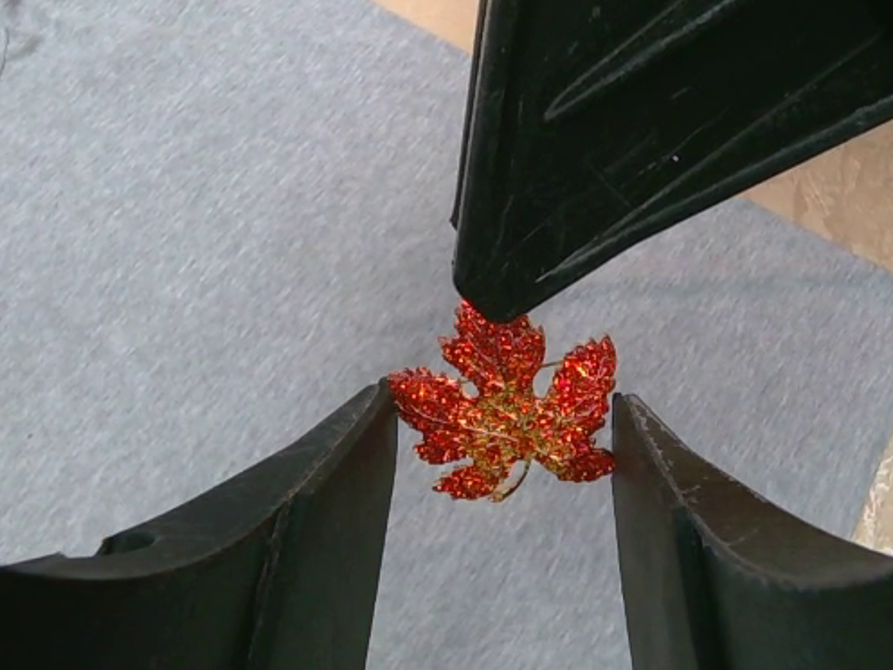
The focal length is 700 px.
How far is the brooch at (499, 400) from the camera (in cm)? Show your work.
True span ≈ 4.3 cm
Endpoints: (392, 397), (608, 405)
Span in pixels = √((608 - 392)² + (405 - 397)²) = 216 px
Depth = focal length × true span / span in pixels = 700 × 4.3 / 216 = 13.9 cm
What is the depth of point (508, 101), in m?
0.100
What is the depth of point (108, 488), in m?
0.296
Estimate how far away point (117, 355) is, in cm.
31.8
